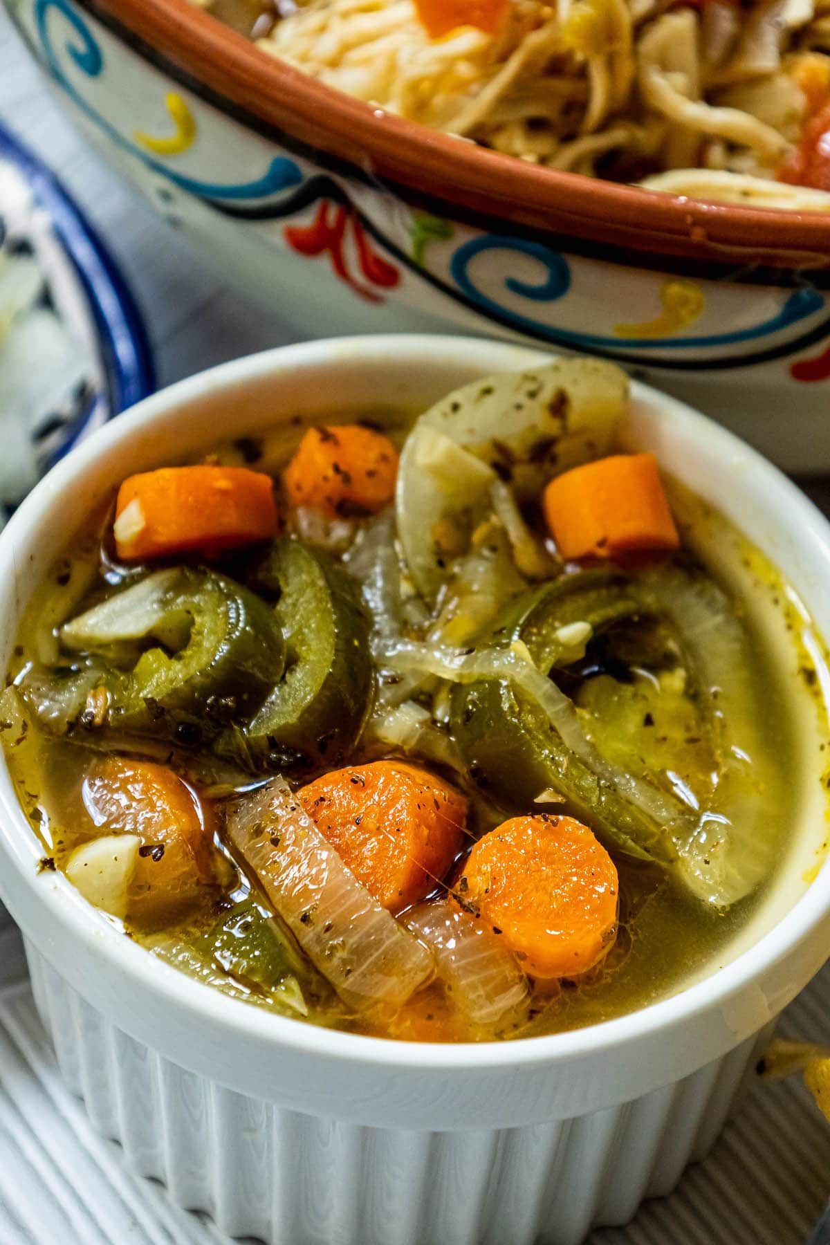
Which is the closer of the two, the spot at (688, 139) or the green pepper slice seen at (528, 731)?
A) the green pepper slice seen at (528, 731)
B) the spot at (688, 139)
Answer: A
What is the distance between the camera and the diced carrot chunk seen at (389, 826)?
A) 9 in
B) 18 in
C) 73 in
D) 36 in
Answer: A
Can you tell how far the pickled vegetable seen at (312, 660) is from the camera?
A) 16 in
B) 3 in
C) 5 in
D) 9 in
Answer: D
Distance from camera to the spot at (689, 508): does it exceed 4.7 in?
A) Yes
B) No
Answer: A
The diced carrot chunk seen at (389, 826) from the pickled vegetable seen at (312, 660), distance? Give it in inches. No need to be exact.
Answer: 1 in
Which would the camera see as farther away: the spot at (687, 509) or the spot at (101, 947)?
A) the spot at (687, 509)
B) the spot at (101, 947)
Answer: A
